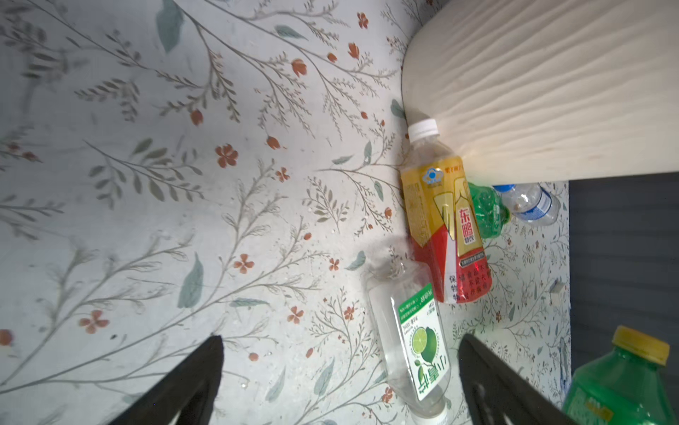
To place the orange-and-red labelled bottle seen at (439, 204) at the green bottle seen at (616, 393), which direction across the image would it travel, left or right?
Right.
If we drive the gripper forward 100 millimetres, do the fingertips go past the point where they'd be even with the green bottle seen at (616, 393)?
Yep.
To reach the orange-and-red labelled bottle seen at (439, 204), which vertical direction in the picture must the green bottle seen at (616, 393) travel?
Up.
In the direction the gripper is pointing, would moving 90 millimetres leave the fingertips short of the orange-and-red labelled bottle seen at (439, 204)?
Yep.
